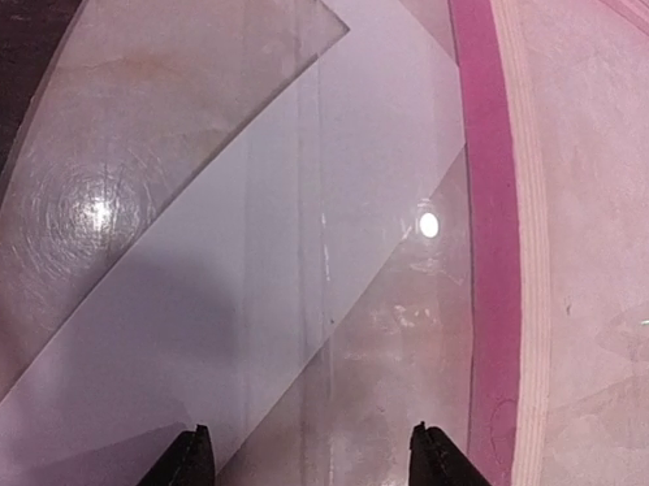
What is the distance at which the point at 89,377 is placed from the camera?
8.8cm

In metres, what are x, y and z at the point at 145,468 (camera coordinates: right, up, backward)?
(-0.040, -0.052, -0.091)

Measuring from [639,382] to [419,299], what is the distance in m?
0.144

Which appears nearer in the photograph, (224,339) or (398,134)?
(224,339)

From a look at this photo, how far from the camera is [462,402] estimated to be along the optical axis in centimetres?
13.0

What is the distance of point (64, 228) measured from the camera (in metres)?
0.088

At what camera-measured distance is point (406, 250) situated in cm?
12.5

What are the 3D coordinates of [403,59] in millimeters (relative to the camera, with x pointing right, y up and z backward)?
(25, 56, -131)

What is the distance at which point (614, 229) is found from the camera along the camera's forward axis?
0.173 meters

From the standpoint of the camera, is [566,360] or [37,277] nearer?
[37,277]

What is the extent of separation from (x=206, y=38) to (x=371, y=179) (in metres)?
0.057

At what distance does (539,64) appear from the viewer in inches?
6.33

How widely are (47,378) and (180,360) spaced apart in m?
0.030

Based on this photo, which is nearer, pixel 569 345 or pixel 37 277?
pixel 37 277

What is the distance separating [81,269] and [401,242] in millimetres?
81

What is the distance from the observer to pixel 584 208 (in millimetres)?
164

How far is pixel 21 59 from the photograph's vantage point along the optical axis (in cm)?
8.3
